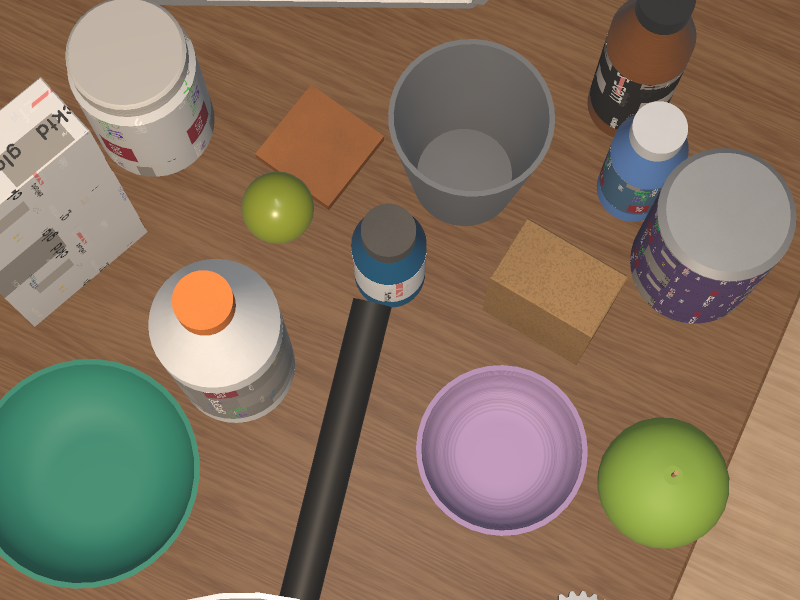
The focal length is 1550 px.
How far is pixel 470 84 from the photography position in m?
0.894

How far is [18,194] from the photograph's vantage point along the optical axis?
0.757m

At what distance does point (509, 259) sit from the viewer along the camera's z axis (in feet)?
2.782

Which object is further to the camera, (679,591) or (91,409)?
(679,591)

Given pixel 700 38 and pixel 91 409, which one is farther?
pixel 700 38

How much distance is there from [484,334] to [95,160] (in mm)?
258

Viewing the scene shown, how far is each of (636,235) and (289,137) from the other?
217 millimetres

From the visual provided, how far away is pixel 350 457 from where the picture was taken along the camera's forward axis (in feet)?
2.777

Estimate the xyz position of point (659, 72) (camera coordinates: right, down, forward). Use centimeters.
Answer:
(14.1, -12.4, 84.3)

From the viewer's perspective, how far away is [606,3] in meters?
0.968

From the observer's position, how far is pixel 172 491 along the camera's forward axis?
886 mm

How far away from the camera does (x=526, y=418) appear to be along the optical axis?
0.902 metres

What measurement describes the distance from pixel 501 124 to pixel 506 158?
26mm

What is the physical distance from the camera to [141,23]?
0.843 meters

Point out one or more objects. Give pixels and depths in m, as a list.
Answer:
- cup (470, 127): 0.942 m
- bowl (92, 473): 0.895 m

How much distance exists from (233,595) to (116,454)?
11.8 centimetres

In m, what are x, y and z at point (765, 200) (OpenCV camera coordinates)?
(0.194, -0.053, 0.823)

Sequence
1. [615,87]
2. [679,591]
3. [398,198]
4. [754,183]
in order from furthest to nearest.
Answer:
[679,591]
[398,198]
[615,87]
[754,183]
